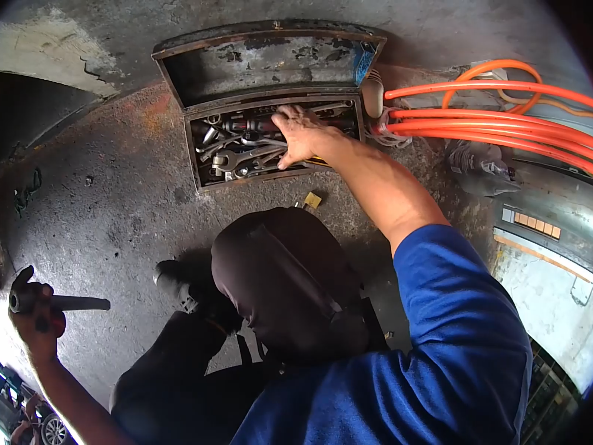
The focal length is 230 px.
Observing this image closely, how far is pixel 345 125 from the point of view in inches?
21.05

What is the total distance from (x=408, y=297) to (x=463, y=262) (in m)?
0.072

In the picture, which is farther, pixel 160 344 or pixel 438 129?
pixel 160 344

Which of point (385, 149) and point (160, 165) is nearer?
point (160, 165)

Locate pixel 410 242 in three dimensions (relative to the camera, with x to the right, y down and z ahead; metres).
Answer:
(0.131, 0.022, 0.237)

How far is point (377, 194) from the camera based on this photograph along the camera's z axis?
0.984ft

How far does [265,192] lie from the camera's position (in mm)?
563

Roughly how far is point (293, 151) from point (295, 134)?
1.37 inches

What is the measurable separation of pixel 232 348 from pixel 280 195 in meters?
0.382

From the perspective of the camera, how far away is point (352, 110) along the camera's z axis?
522mm

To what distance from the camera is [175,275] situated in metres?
0.561

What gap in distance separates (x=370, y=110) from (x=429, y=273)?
46.7 centimetres

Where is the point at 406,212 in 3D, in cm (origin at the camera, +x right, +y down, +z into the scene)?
(13.9, -1.4, 26.5)

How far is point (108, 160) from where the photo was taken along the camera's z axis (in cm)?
43.2

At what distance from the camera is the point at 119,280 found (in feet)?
1.743

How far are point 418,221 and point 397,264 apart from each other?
56mm

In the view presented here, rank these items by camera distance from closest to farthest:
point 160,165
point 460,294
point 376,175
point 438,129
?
point 460,294 < point 376,175 < point 438,129 < point 160,165

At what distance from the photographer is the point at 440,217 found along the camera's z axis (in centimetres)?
24.5

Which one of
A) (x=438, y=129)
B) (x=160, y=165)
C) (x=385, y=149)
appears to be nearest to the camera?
(x=438, y=129)

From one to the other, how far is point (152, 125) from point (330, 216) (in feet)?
1.718

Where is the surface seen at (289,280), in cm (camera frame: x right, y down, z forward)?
(-0.9, 7.1, 27.3)

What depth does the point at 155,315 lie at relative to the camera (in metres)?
0.573
